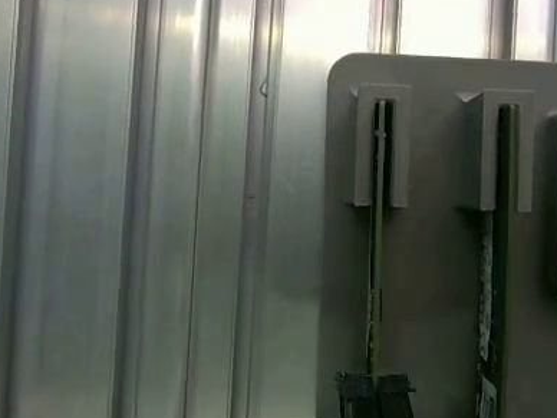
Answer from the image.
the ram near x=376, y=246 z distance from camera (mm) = 170
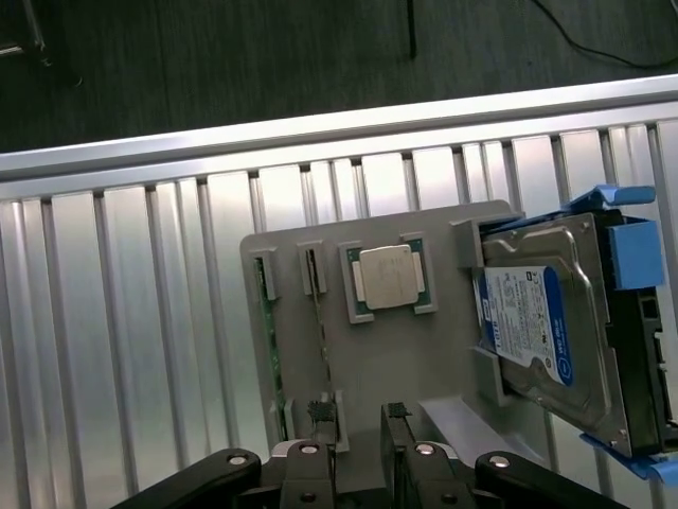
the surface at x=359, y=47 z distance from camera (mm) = 1183
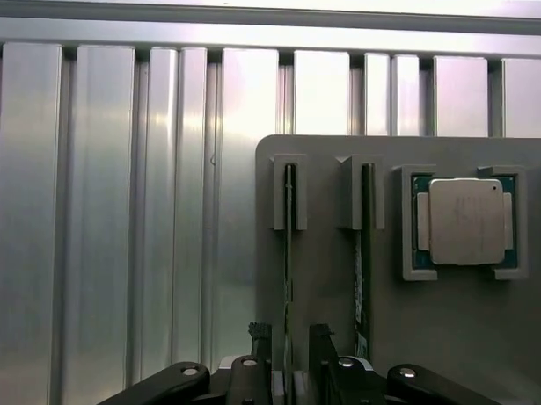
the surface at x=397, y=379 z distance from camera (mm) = 95
